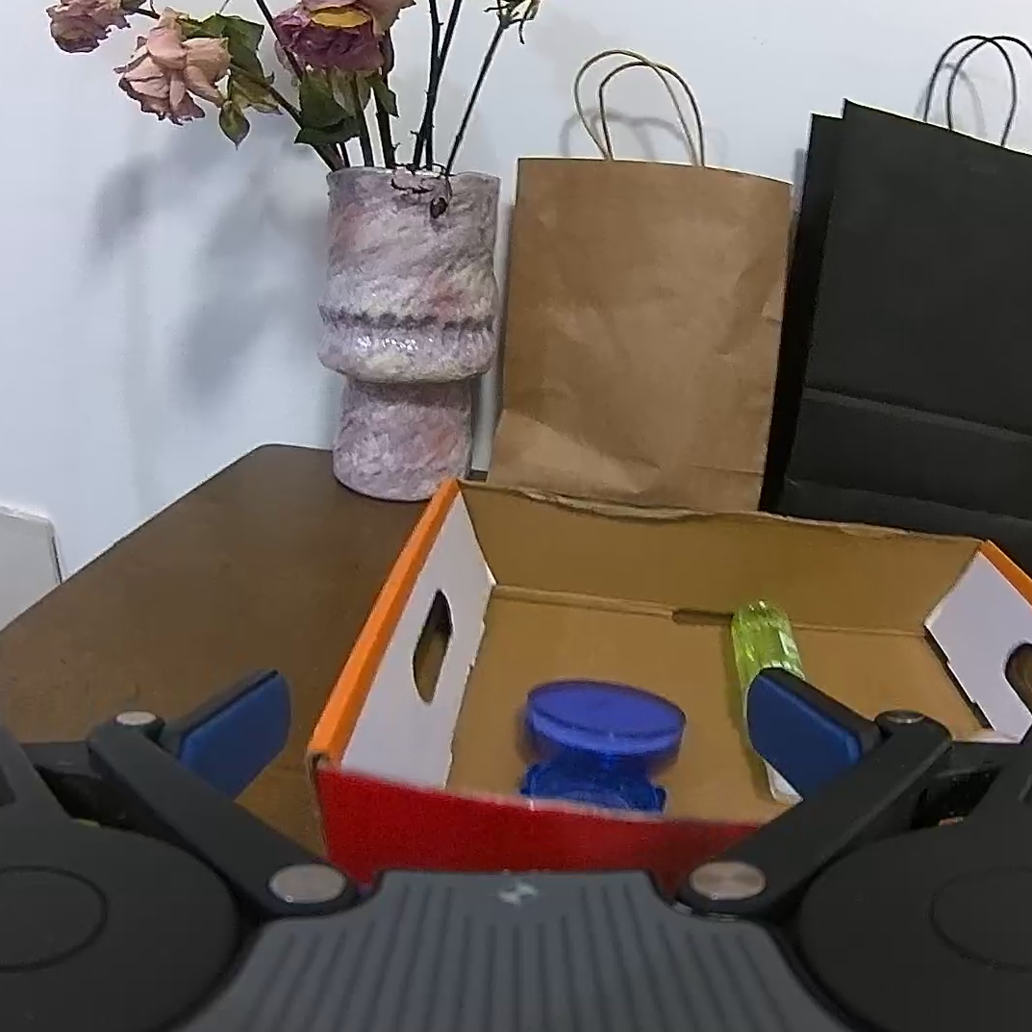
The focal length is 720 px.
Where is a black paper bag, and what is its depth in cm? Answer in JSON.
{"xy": [959, 318], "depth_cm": 41.6}
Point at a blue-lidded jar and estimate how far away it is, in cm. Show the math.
Location: (603, 722)
Endpoints: (525, 732), (675, 755)
Apparent size = √((675 - 525)² + (755 - 732)²) = 152 px
Physical size ≈ 6.0 cm
Distance = focal length · physical size / apparent size = 720 · 6.0 / 152 = 28.4 cm
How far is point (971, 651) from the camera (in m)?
0.352
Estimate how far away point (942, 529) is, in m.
0.462
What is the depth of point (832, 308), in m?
0.432
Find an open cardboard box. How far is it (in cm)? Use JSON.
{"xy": [718, 549], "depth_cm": 39.7}
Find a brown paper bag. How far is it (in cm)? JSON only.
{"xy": [641, 338], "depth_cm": 50.6}
